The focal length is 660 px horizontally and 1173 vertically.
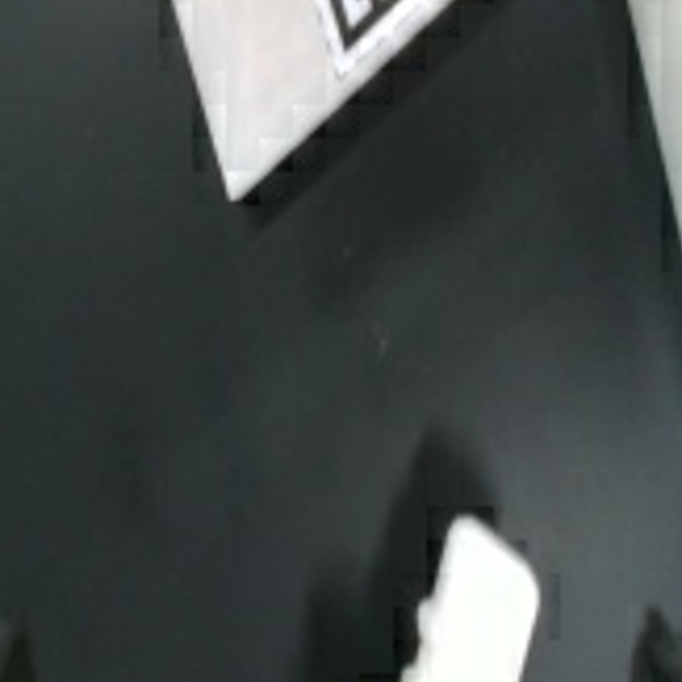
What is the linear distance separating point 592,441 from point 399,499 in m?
0.045

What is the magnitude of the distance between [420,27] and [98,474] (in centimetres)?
10.4

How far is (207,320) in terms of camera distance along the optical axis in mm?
166

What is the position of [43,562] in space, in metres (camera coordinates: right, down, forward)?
(-0.081, 0.034, 0.176)

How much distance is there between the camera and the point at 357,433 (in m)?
0.165

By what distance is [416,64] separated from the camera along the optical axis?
156 millimetres

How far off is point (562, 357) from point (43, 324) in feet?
0.428

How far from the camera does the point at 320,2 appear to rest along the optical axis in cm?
14.4

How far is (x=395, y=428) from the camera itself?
16.4 cm

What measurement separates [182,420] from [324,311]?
41 mm

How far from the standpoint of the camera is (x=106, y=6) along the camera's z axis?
0.529 ft

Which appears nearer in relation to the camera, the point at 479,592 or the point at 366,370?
the point at 479,592

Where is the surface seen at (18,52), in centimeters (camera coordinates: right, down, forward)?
(-8.2, -4.1, 16.4)

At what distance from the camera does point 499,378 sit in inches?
6.31

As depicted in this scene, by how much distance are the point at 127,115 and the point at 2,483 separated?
0.067m

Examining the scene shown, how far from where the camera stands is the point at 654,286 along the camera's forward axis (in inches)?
6.11

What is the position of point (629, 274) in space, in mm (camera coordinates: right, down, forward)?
(66, -9, 155)

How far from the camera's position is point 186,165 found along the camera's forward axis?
0.535 feet

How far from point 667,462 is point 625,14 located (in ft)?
0.191

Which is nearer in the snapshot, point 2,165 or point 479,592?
point 479,592

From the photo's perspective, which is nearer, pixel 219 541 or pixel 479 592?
pixel 479 592
